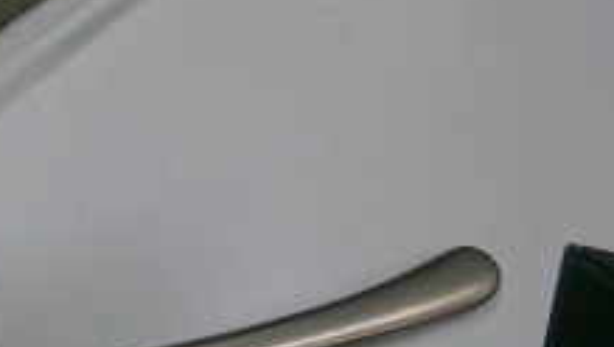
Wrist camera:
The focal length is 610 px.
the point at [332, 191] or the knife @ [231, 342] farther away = point at [332, 191]
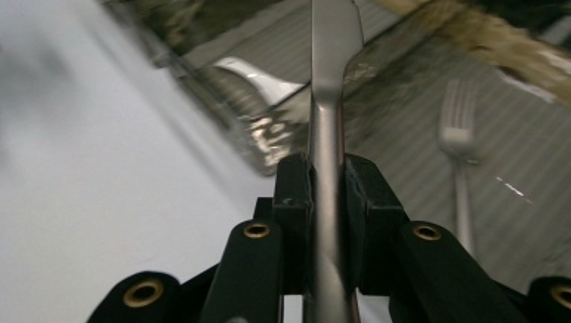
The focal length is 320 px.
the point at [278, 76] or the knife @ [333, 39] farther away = point at [278, 76]
